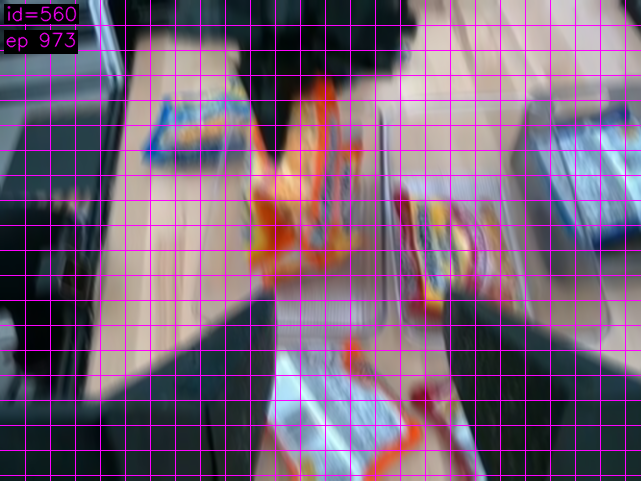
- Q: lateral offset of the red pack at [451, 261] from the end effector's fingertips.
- Right: 4.4 in.
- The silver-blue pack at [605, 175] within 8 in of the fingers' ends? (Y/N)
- N.
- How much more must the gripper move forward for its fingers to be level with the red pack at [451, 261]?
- 10.8 in.
